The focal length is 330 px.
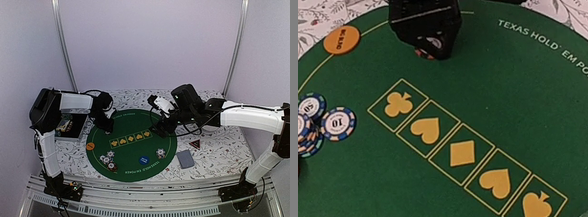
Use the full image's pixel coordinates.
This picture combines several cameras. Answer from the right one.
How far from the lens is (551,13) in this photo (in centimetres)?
43.8

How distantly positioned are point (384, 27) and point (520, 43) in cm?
17.8

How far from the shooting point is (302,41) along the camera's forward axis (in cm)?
41.8

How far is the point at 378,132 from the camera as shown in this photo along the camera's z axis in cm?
33.9

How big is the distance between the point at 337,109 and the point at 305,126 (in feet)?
0.144

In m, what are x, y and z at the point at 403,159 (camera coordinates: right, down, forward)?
(-0.039, 0.051, 0.322)

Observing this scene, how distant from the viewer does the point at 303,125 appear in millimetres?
323

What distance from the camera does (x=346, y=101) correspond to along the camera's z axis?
36.1 centimetres

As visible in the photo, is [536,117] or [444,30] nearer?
[444,30]

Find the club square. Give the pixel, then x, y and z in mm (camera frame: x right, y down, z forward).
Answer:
(399,104), at (-47, -4, 356)

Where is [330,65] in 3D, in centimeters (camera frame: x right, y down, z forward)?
(-13.9, -5.4, 38.9)

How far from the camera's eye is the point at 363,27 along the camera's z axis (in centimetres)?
42.1

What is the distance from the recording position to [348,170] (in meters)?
0.317

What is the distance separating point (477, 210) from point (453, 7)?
0.190 m

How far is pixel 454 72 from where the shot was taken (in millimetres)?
379

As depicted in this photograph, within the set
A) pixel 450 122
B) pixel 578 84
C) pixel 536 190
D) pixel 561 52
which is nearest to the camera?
pixel 536 190

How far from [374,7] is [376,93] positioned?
0.154m

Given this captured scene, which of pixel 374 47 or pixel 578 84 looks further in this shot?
pixel 374 47
